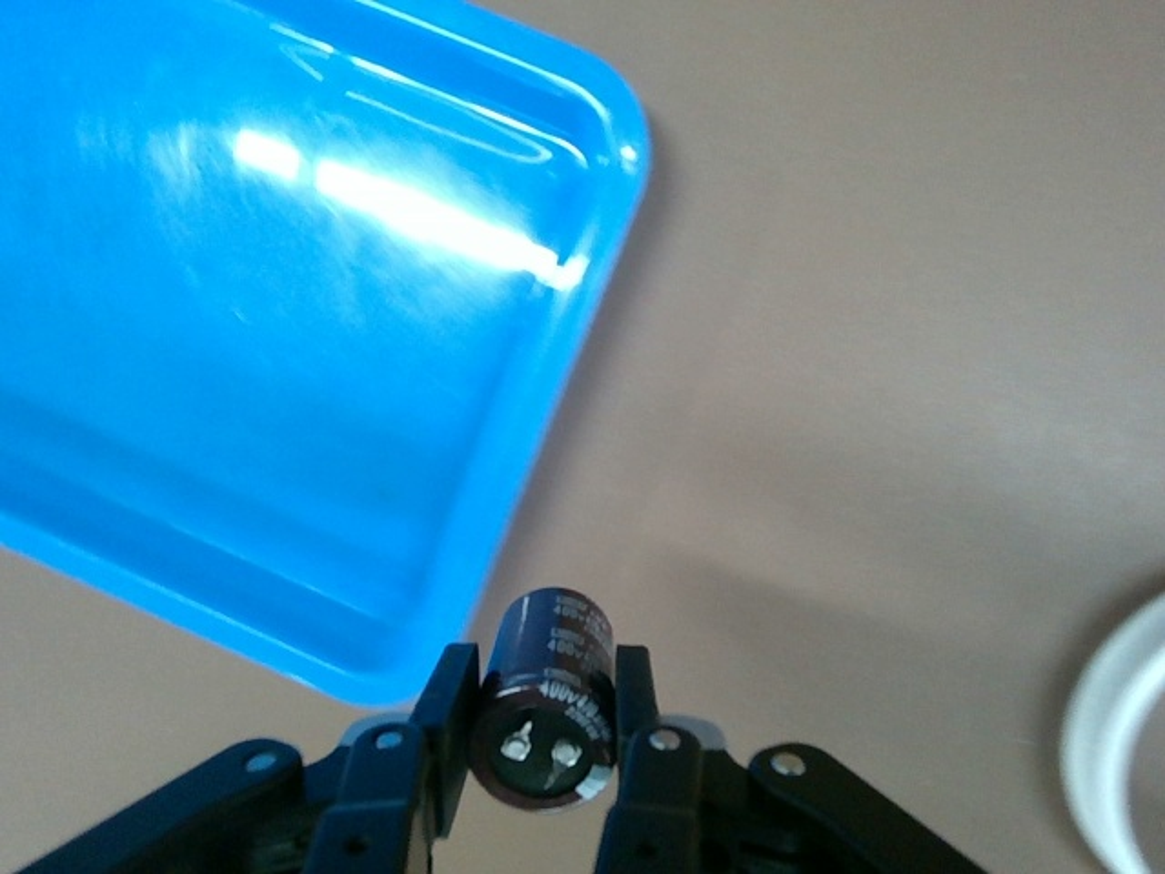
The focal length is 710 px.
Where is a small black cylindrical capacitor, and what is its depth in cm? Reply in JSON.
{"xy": [543, 729], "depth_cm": 13.5}
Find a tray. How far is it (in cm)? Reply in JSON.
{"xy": [314, 235], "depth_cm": 28.7}
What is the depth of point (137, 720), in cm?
33.1
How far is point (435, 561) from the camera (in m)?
0.300
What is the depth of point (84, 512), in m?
0.307
